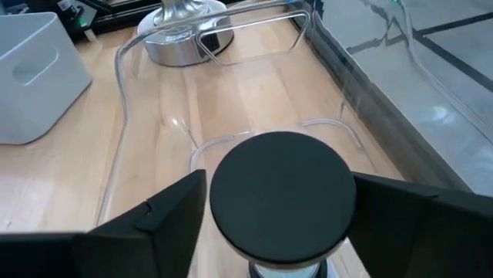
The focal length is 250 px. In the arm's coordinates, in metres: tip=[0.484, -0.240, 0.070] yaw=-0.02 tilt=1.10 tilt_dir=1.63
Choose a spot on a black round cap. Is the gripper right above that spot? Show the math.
Black round cap: pixel (283, 188)
Going straight down, the gripper lands at: (269, 181)
Offset right in the picture ~ 0.005 m
Offset up in the picture ~ -0.018 m
Picture right, in the arm's axes = (cos(yaw), sin(yaw)) = (cos(-0.02), sin(-0.02)) = (1.000, -0.020)
Picture up, in the arm's axes = (-sin(yaw), cos(yaw)) = (0.020, 1.000)
Move = offset right * picture right + offset up * picture up = 0.005 * (1.000, -0.020) + (-0.018) * (0.020, 1.000) = (0.005, -0.018) m
New position = tip + move = (0.484, -0.240) + (0.005, -0.018) = (0.489, -0.258) m
Length of the move = sqrt(0.005**2 + (-0.018)**2) = 0.019 m
Lined up (within 0.02 m)? 0.019 < 0.02, so yes
